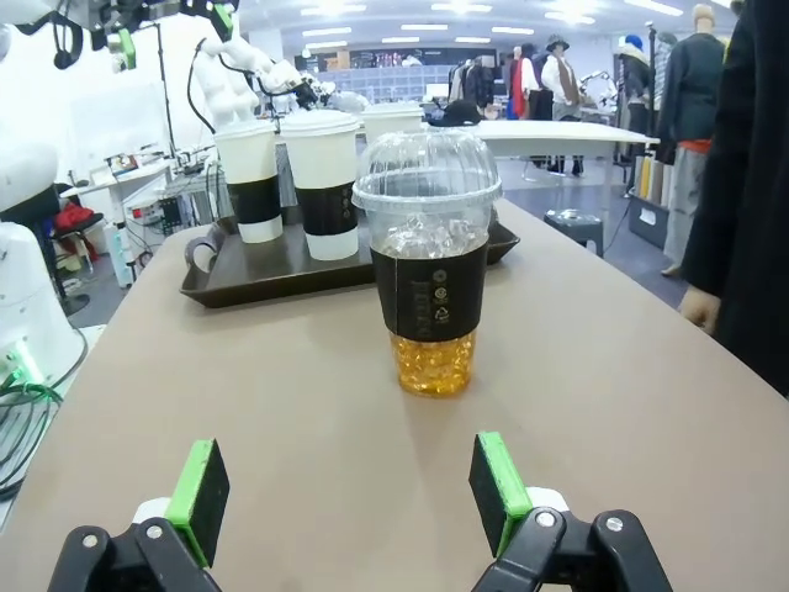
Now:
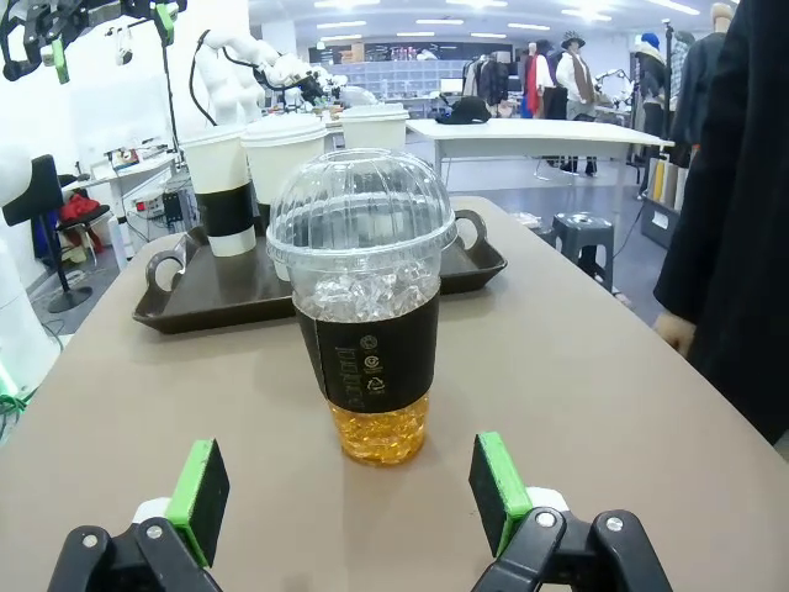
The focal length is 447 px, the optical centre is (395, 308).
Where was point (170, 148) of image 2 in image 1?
[167, 154]
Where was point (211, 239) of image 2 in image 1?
[241, 227]
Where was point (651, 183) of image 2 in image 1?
[638, 181]
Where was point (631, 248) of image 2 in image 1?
[620, 244]
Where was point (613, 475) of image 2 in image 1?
[629, 397]
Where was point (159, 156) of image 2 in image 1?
[157, 162]
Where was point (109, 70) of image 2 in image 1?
[105, 79]
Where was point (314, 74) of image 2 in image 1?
[309, 80]
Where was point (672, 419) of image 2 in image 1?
[673, 357]
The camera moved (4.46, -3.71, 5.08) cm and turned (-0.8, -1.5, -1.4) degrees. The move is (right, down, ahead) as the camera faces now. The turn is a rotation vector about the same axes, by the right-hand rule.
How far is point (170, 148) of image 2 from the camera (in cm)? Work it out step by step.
Same point in image 1: (167, 154)
Lens distortion: too large to triangulate
Depth ≈ 214.3 cm
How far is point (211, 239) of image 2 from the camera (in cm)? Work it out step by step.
Same point in image 1: (241, 227)
Lens distortion: too large to triangulate
Depth ≈ 55.7 cm
